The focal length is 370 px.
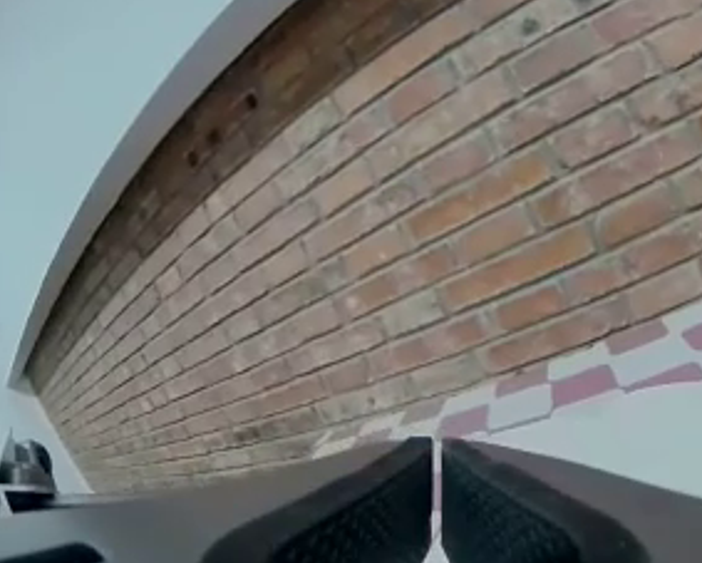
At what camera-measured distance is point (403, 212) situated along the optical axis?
550mm

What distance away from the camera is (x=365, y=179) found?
566mm

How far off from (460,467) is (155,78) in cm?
69.4

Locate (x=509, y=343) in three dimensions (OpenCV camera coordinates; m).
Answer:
(0.233, 0.096, 0.523)

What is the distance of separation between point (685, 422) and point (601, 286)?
0.235 meters

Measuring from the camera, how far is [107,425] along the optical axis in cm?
141.9

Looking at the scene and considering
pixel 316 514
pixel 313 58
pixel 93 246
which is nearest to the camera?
pixel 316 514

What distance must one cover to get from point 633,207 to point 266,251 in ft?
1.992

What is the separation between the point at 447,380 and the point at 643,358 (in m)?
0.307

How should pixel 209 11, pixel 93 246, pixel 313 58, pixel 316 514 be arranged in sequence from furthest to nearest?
pixel 93 246 > pixel 313 58 > pixel 209 11 > pixel 316 514

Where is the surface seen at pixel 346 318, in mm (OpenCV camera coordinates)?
(-9, 64, 657)

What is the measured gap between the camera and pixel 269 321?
0.752m

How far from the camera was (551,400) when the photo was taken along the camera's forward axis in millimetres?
415

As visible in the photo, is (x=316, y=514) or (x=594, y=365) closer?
(x=316, y=514)

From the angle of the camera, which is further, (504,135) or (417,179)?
(417,179)

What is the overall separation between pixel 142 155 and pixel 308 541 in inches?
33.27

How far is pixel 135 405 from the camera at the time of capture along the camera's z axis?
1.200 m

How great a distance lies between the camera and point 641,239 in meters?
0.392

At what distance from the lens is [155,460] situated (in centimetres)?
126.8

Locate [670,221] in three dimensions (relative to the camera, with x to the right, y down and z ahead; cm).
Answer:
(40.5, -7.2, 36.6)

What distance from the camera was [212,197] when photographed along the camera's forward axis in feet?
2.436

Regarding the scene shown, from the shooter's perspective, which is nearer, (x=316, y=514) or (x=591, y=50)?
(x=316, y=514)

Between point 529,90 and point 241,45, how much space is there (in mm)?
454
